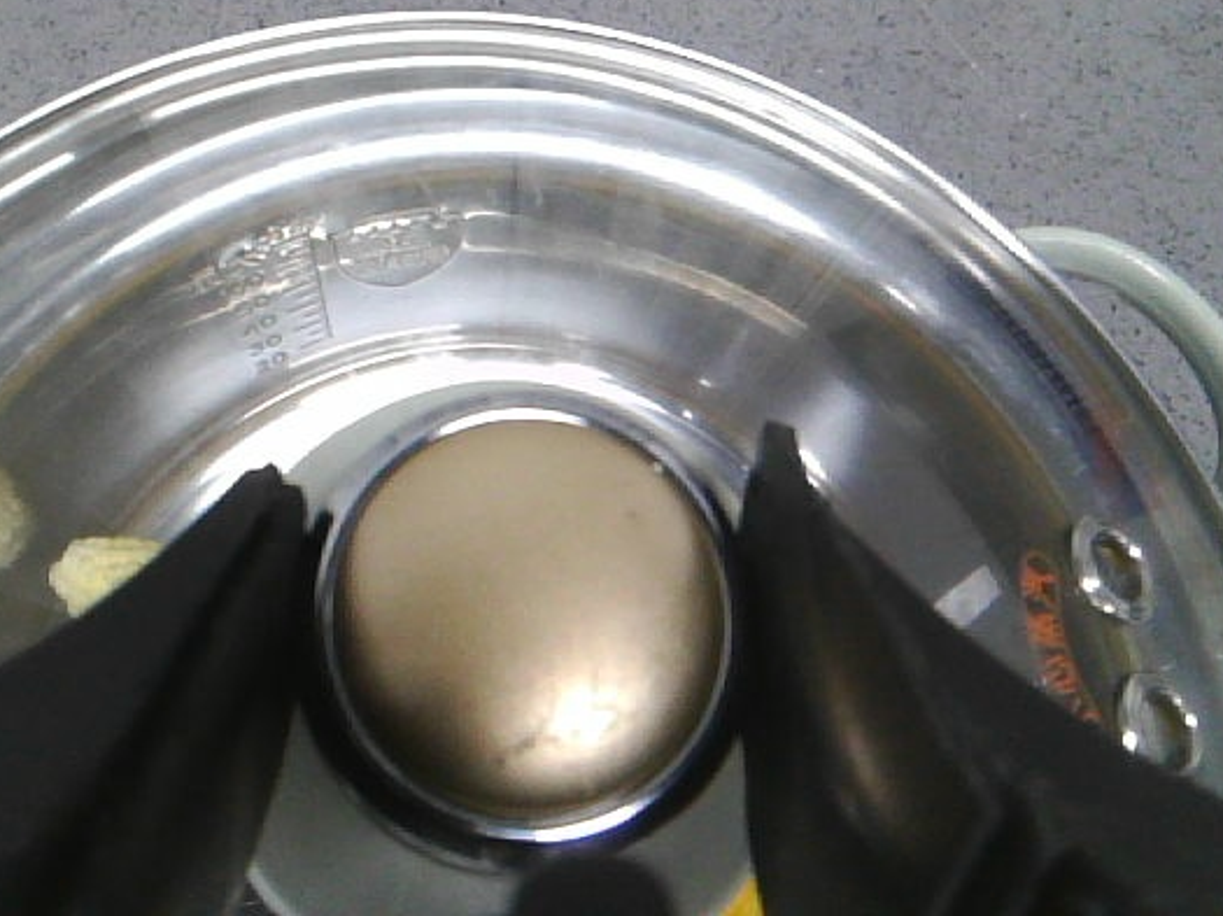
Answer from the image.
the lid knob seen at (x=525, y=649) - width:
0.04 m
sensor-to-corn seen at (x=96, y=569) distance:
0.22 m
distance from camera to the lid knob seen at (x=525, y=649):
0.10 m
